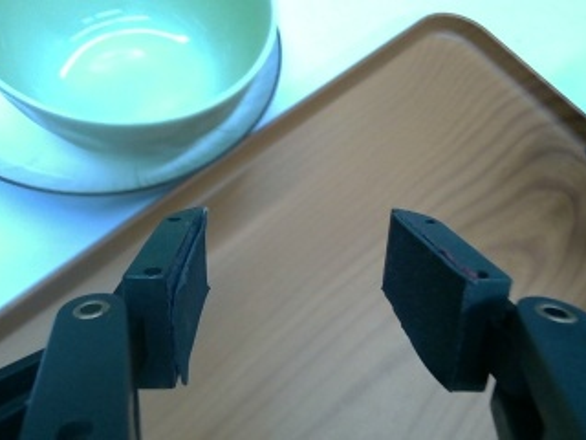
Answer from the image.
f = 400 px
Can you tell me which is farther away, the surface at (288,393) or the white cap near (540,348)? Not in frame.
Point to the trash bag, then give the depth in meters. Trash bag not visible.
Report the depth value at the surface at (185,30). 0.223 m.
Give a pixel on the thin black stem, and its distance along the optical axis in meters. No thin black stem visible.
Point to the bowl. (118,63)
